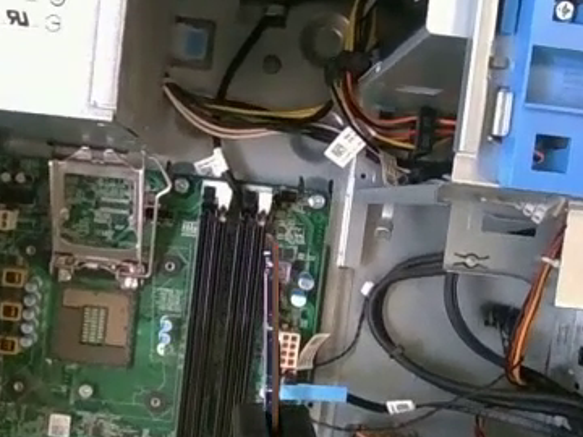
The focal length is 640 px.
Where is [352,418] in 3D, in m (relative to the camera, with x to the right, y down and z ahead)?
(0.034, 0.115, 0.366)

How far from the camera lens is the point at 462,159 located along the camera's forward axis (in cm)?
20.5

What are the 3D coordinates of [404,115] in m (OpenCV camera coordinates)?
(0.056, -0.052, 0.333)

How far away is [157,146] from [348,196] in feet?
0.350

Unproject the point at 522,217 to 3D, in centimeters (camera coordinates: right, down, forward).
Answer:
(10.8, 0.0, 31.3)

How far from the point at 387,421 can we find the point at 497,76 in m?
0.227

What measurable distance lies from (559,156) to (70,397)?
0.877ft

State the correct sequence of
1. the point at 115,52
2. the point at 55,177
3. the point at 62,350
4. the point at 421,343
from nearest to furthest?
the point at 115,52 → the point at 55,177 → the point at 62,350 → the point at 421,343

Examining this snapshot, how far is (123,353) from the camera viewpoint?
335 mm

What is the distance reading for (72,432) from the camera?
1.101 feet

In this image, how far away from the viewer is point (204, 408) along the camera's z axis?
1.106 feet

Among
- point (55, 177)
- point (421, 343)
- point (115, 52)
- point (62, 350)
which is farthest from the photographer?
point (421, 343)

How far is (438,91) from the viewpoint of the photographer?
28.8cm

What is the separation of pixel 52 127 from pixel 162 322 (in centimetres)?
13.7

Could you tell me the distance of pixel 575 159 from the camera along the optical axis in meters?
0.198

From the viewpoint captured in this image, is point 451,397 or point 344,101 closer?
point 344,101

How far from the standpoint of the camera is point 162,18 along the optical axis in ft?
0.976

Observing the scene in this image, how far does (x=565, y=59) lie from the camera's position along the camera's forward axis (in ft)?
0.664

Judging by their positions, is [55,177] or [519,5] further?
[55,177]

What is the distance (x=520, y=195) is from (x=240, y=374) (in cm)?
18.6

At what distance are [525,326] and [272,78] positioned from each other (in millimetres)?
179

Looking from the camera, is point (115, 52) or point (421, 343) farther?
point (421, 343)

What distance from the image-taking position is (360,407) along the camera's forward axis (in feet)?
1.125
